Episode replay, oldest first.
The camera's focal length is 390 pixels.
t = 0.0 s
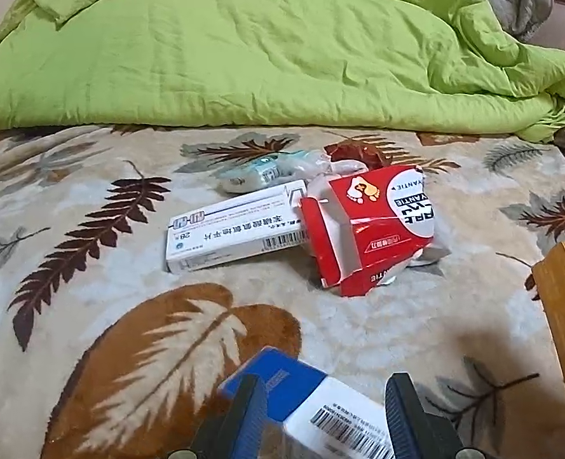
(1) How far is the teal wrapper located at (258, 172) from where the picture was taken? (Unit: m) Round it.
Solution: 0.34 metres
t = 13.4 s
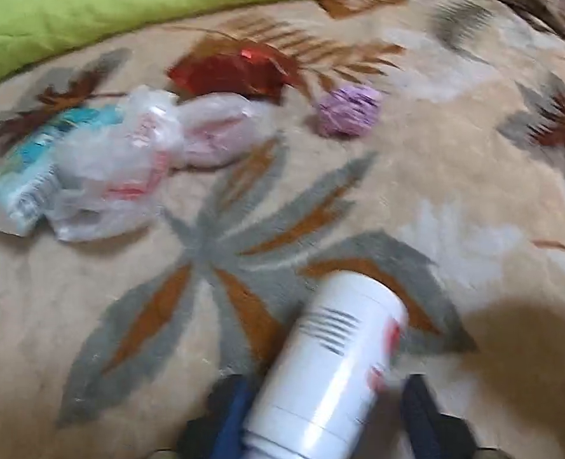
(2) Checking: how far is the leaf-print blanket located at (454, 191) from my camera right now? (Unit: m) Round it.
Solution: 0.18 metres
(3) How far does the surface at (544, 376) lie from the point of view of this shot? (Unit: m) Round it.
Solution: 0.12 metres
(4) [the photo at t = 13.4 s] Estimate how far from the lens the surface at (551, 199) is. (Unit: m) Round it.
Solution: 0.18 metres
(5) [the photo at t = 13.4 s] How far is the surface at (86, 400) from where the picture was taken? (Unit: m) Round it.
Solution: 0.11 metres
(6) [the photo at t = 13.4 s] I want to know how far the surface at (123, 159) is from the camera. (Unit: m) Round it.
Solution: 0.13 metres
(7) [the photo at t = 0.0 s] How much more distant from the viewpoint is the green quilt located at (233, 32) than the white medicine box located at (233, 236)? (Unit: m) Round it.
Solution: 0.29 metres
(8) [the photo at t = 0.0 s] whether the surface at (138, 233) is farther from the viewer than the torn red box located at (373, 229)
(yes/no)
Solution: yes
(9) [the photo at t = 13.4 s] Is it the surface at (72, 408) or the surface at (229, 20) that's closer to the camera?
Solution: the surface at (72, 408)
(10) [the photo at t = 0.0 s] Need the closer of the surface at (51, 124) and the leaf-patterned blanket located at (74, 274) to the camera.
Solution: the leaf-patterned blanket located at (74, 274)
